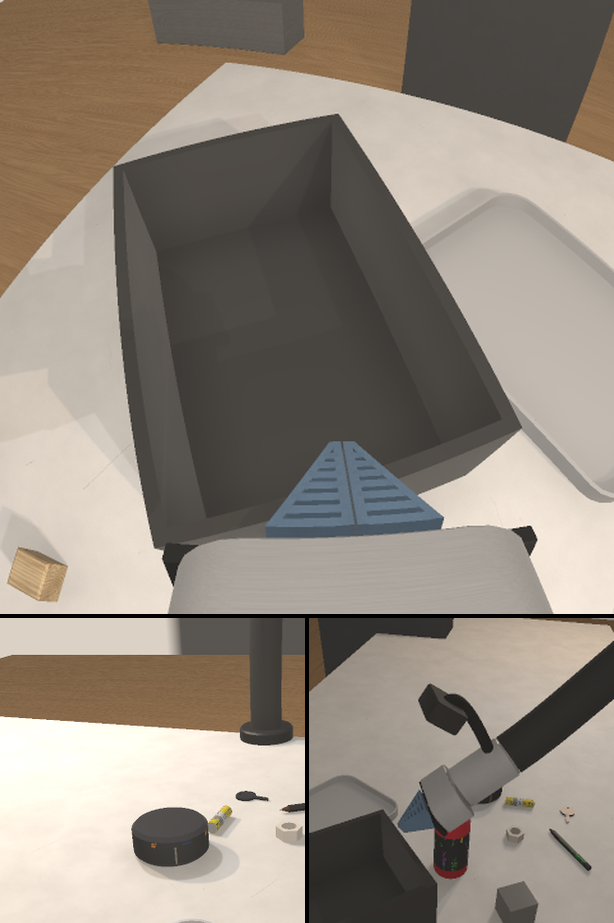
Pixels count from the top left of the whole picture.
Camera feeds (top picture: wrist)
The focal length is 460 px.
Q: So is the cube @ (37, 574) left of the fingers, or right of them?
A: left
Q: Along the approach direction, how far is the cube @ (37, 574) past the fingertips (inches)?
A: 0.4 inches
